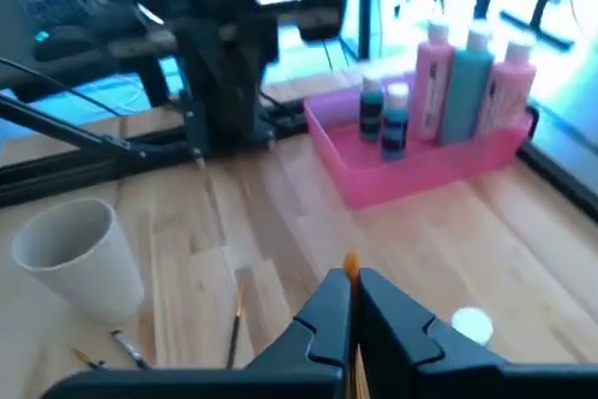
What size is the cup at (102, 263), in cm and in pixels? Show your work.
Physical size ≈ 12.0 cm
Edge pixels: (38, 215), (144, 294)
Size in the image = √((144 − 38)² + (294 − 215)²) = 132 px
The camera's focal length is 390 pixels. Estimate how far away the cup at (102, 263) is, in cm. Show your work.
Depth = focal length × physical size / size in the image = 390 × 12.0 / 132 = 35.5 cm
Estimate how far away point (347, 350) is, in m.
0.066
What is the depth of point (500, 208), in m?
0.471
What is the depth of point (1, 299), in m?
0.414
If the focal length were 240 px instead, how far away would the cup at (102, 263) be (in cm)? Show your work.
Depth = focal length × physical size / size in the image = 240 × 12.0 / 132 = 21.8 cm
